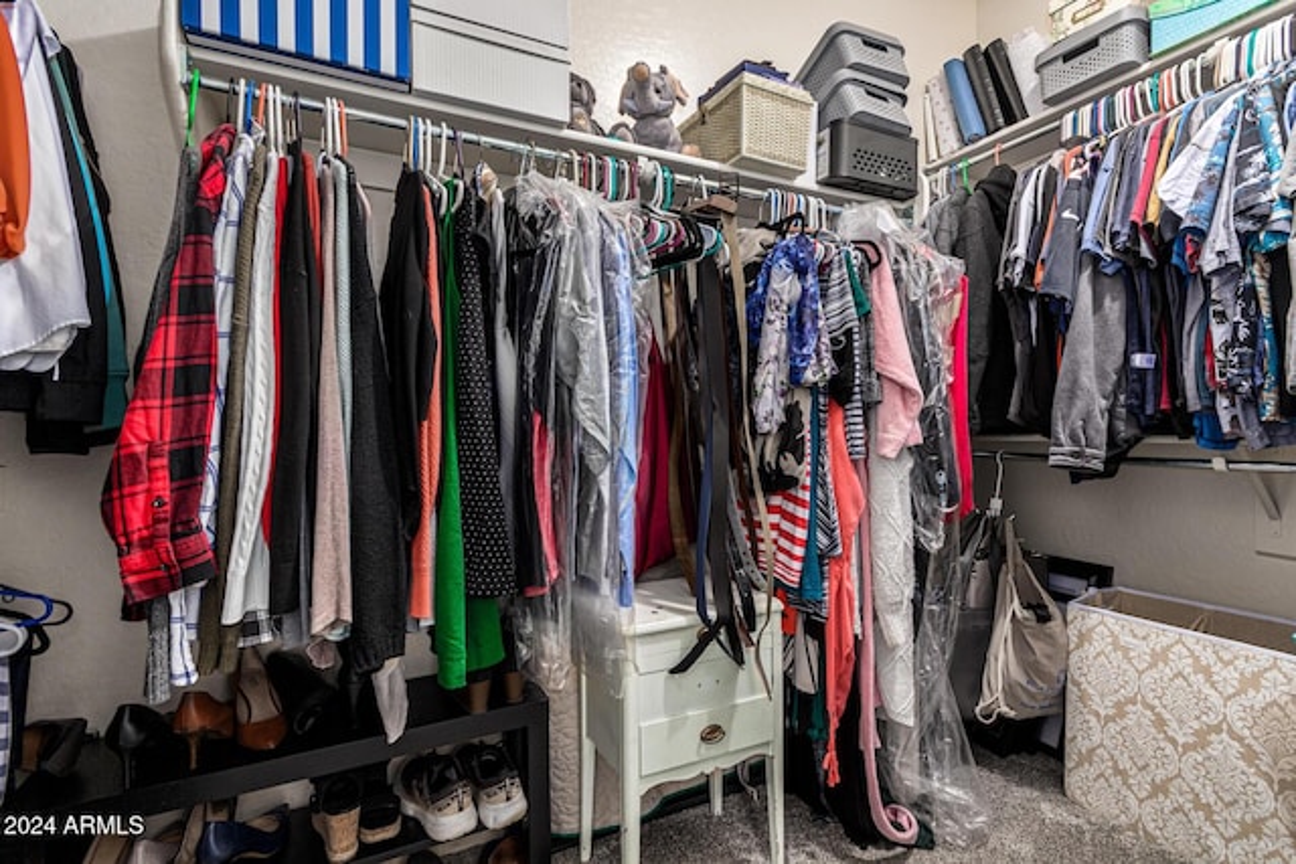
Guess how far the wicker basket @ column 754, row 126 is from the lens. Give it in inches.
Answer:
67.0 inches
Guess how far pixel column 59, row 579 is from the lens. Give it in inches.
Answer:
56.1 inches
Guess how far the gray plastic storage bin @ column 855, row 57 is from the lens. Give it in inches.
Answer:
74.9 inches
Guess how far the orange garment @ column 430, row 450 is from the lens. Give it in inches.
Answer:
45.9 inches
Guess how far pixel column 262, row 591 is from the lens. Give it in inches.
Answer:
42.5 inches
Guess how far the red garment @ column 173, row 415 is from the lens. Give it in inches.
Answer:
40.2 inches
